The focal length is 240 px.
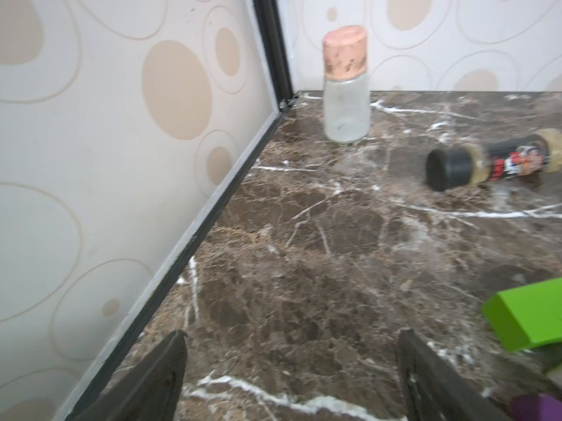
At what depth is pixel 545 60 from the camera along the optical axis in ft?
0.991

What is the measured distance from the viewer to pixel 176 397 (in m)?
0.089

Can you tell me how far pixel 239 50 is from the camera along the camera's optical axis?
0.378 m

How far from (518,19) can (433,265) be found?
0.337m

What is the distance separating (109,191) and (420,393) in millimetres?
292

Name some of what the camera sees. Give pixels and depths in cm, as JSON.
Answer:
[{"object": "lime-green wooden block", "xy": [557, 313], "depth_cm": 13.5}, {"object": "black-capped spice shaker", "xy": [496, 164], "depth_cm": 20.7}, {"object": "cork stopper", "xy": [346, 56], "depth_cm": 24.8}]

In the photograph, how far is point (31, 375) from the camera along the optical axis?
0.725 feet

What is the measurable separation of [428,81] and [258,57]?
11.43 inches

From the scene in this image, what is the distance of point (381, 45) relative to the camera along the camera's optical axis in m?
0.372

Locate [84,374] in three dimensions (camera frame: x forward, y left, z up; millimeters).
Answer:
(256, 205, -160)

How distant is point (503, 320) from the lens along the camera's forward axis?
0.493ft

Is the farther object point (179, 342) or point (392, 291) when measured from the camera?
point (392, 291)

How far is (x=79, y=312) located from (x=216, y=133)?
26.2 cm

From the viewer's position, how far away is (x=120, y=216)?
266 mm

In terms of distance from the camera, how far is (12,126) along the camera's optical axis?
0.184 m

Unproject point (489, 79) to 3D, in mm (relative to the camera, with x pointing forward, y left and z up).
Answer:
(339, -312, 184)

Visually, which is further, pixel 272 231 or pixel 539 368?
pixel 272 231

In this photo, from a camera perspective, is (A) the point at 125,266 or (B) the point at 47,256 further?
(A) the point at 125,266
